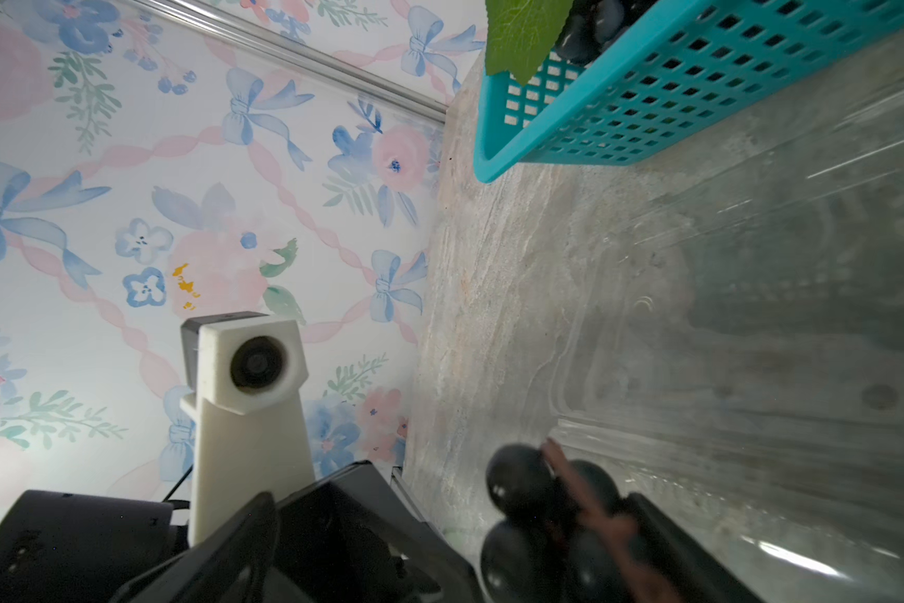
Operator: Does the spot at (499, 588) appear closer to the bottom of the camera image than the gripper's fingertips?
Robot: Yep
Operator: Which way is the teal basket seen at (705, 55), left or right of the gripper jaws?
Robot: Right
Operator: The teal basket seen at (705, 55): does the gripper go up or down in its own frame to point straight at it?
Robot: Up
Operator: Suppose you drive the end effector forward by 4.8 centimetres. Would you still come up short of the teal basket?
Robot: Yep
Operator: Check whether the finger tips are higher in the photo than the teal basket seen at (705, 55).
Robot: Nope
